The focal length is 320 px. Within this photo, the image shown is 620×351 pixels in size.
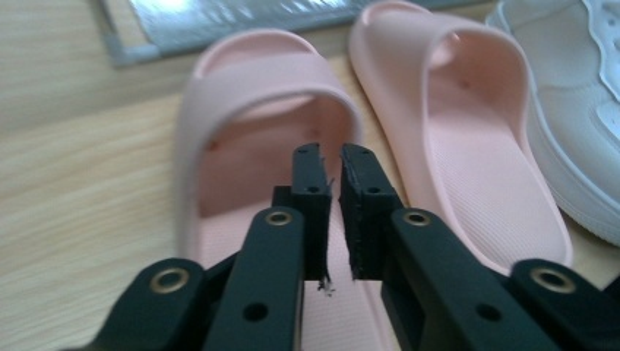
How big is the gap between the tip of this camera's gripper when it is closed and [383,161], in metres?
0.133

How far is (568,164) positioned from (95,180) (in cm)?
30.7

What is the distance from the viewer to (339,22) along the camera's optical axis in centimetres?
32.4

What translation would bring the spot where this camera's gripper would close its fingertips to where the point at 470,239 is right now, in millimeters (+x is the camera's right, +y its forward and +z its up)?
(83, 65, -39)

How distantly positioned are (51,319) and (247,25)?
0.263m

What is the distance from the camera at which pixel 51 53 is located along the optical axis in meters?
0.240

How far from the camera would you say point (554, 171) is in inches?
8.85

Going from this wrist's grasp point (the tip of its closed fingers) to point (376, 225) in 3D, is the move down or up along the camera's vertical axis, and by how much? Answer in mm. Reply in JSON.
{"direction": "down", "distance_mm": 17}

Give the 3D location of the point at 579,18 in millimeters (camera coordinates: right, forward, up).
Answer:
(199, 233, 116)

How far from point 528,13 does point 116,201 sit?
357mm

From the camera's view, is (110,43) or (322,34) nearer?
(110,43)

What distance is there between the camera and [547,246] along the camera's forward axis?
174mm

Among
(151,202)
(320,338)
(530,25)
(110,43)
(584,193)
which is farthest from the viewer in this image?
(530,25)

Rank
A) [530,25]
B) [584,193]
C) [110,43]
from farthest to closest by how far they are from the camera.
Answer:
[530,25], [110,43], [584,193]

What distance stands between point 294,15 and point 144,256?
10.46 inches

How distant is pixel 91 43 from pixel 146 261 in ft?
0.639

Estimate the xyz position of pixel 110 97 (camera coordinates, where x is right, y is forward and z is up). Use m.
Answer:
(-0.143, 0.225, 0.056)

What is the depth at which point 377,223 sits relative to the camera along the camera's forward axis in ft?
0.257

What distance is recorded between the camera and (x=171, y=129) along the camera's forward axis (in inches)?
8.57

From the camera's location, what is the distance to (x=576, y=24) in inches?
9.23

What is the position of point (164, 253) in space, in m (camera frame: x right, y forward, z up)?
(-0.079, 0.171, -0.042)

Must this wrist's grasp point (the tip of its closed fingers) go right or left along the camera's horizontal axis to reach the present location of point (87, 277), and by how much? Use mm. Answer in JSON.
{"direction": "left", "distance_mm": 117}

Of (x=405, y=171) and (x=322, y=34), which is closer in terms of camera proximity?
(x=405, y=171)

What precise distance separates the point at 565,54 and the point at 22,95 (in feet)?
1.288

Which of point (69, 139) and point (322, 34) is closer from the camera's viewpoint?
point (69, 139)

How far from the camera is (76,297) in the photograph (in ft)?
0.501

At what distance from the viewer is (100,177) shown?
0.622ft
